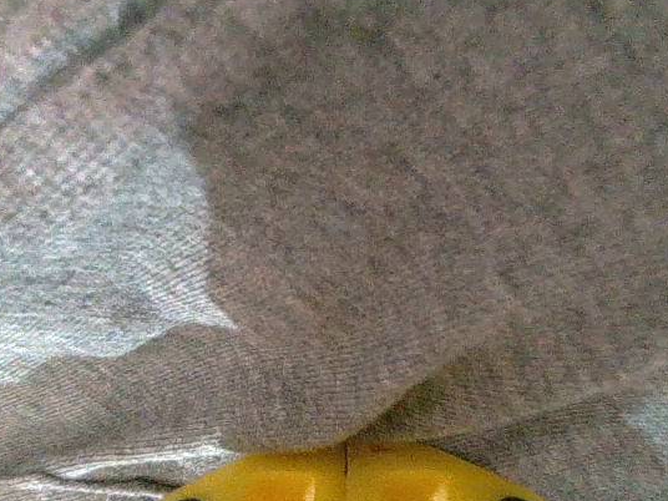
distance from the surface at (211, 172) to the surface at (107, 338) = 3.6 cm
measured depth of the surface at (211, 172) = 6.8 cm
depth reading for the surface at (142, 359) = 8.4 cm
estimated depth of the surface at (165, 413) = 8.4 cm
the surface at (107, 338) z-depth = 8.2 cm
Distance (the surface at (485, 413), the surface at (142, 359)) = 5.7 cm
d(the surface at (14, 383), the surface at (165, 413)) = 2.9 cm
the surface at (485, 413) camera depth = 7.1 cm
